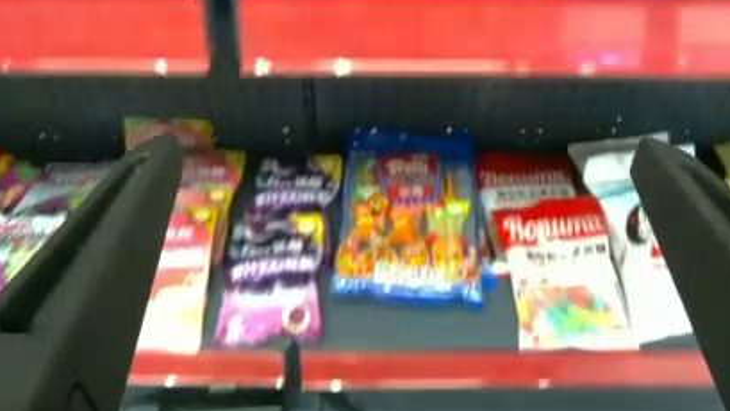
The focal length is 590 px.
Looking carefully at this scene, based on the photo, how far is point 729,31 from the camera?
11.29 inches

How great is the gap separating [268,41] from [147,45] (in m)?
0.064

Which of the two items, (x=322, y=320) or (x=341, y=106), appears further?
(x=341, y=106)

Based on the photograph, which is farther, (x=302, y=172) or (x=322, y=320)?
(x=302, y=172)

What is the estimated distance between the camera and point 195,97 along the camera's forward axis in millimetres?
711

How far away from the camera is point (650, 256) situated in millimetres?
623

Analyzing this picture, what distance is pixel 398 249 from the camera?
629 mm

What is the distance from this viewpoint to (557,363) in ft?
1.964

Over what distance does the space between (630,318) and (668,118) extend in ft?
0.925

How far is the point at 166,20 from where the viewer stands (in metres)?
0.291

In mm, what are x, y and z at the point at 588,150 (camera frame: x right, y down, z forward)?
(273, -66, 714)

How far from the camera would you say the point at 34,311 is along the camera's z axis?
8.2 cm

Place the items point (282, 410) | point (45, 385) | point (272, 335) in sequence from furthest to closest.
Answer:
1. point (282, 410)
2. point (272, 335)
3. point (45, 385)

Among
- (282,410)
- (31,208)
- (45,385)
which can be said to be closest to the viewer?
(45,385)

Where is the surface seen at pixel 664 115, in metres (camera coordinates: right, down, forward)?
(0.377, -0.113, 0.729)

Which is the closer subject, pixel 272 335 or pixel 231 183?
pixel 272 335

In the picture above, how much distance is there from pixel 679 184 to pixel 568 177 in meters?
0.627

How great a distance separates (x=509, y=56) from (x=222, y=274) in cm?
43.6

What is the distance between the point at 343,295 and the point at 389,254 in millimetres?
65

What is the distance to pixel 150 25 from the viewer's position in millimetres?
292

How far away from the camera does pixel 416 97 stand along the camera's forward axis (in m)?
0.702

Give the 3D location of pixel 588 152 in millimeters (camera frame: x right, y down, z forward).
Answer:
(273, -64, 714)

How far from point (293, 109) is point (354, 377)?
0.326 meters
